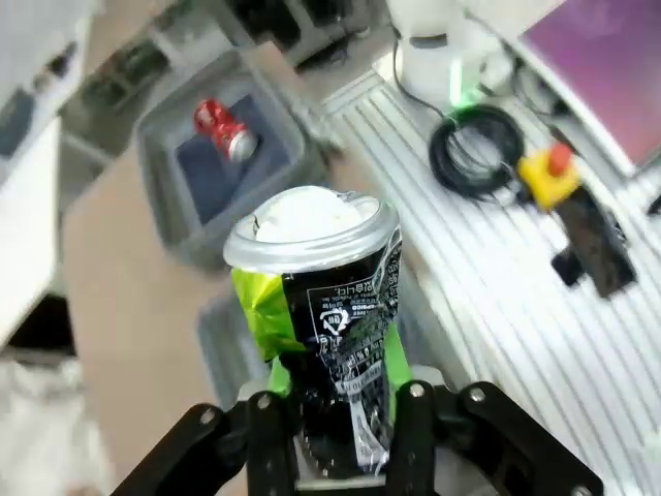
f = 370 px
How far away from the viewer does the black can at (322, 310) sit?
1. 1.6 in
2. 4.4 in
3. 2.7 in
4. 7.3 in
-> 2
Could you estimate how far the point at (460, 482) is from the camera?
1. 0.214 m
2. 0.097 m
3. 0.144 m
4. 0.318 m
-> 4
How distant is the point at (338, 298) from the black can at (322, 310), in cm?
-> 0.6 cm
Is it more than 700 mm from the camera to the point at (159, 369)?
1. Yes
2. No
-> 2
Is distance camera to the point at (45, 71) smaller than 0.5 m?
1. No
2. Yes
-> 1
